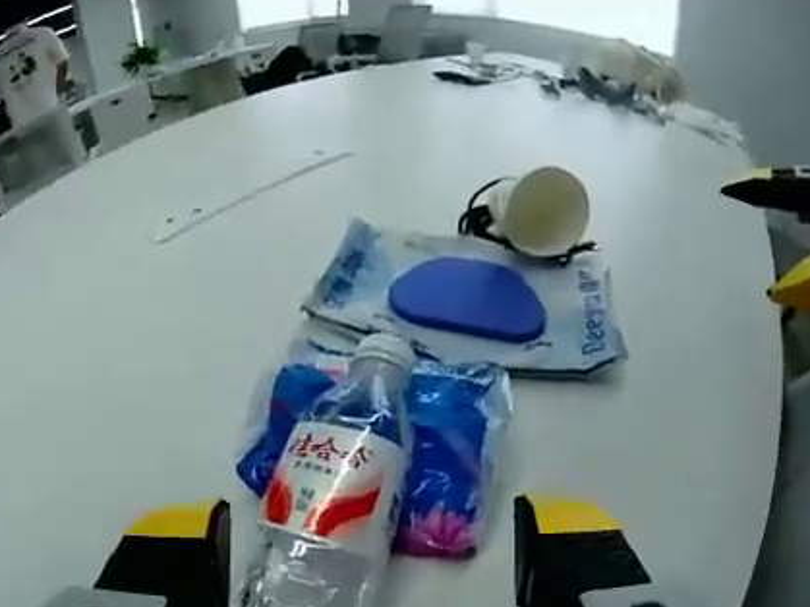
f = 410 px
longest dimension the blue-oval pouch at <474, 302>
4.3 inches
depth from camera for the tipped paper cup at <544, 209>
11.0 inches
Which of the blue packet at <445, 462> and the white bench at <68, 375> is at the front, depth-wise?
the blue packet
